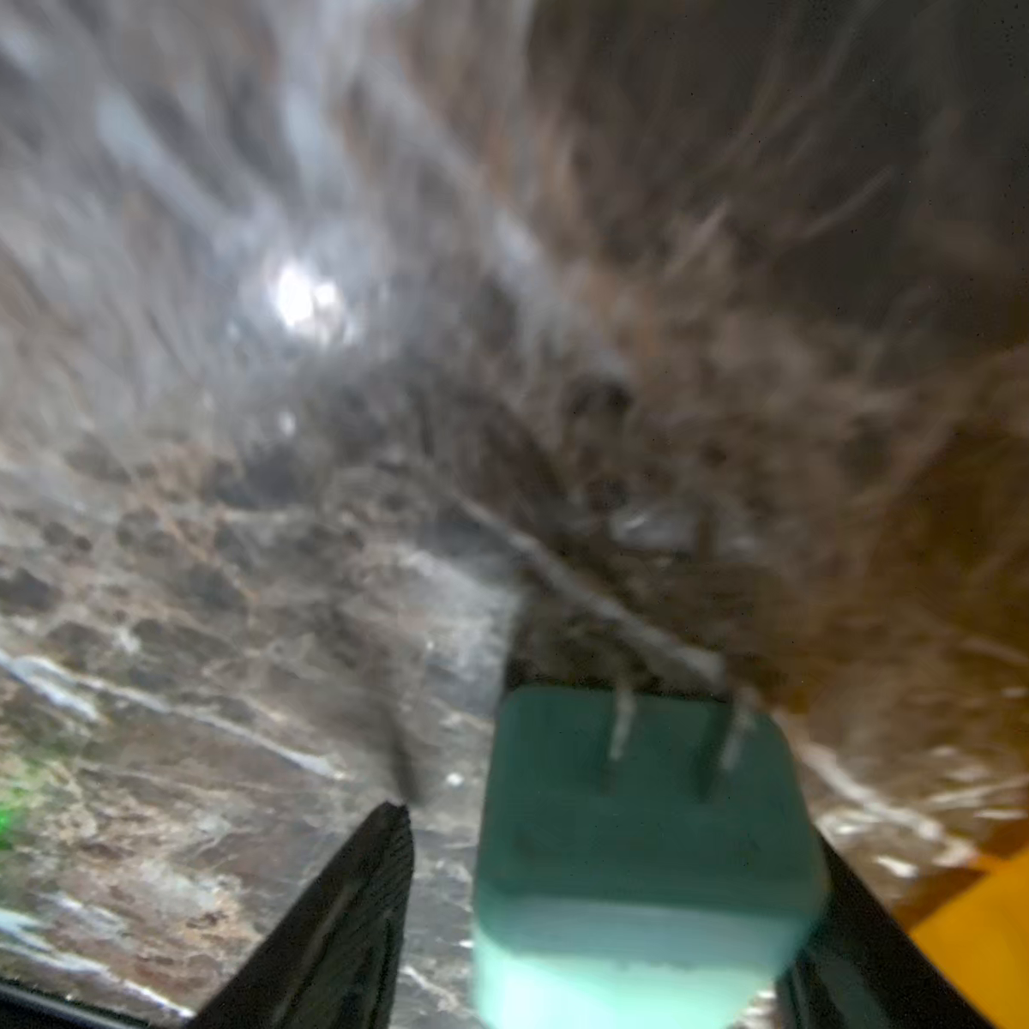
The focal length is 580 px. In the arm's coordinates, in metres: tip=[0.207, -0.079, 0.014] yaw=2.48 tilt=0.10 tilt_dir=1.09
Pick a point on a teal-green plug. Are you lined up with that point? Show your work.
Teal-green plug: pixel (643, 847)
Going straight down, the gripper lands at: (577, 829)
Error right in the image ≈ 0.007 m
Error up in the image ≈ 0.025 m, after correcting for the viewing angle (in raw pixels, the point is below the landing spot)
Image right, in the arm's axes = (cos(yaw), sin(yaw)) = (cos(2.48), sin(2.48)) = (-0.789, 0.614)
Image up, in the arm's axes = (-sin(yaw), cos(yaw)) = (-0.614, -0.789)
Move = error right · image right + error up · image up = 0.007 · (-0.789, 0.614) + 0.025 · (-0.614, -0.789) = (-0.021, -0.015) m
New position = tip + move = (0.207, -0.079) + (-0.021, -0.015) = (0.186, -0.094) m
Distance to move = √((-0.021)² + (-0.015)²) = 0.026 m
Lined up (within 0.02 m)? 0.026 ≥ 0.02, so no
